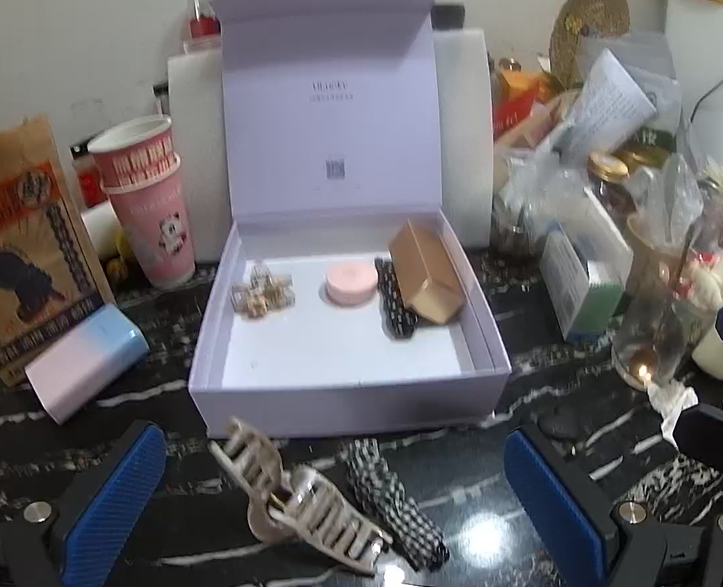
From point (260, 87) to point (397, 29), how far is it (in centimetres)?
15.9

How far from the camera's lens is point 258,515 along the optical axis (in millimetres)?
222

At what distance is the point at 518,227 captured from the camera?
1.374ft

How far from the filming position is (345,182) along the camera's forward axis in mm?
414

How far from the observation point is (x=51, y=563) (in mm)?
44

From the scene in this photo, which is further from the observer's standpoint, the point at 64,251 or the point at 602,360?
the point at 602,360

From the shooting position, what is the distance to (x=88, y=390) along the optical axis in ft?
0.965

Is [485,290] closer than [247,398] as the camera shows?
No

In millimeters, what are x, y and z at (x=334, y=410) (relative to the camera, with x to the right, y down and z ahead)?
(-18, 81, 273)

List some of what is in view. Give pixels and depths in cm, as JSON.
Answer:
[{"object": "gold clip", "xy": [263, 293], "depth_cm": 37.9}, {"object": "black marble table", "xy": [479, 469], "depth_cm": 26.9}]

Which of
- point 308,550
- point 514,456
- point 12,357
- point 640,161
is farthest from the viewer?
point 640,161

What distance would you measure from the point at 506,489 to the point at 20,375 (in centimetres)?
45.7

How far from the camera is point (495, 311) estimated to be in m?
0.395

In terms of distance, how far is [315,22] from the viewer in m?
0.360

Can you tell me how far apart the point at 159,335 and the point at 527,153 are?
0.410 m

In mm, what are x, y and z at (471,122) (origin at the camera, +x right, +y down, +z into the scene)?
(120, -183, 400)

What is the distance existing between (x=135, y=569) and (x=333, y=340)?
25.3cm

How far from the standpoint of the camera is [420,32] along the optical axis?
1.214ft
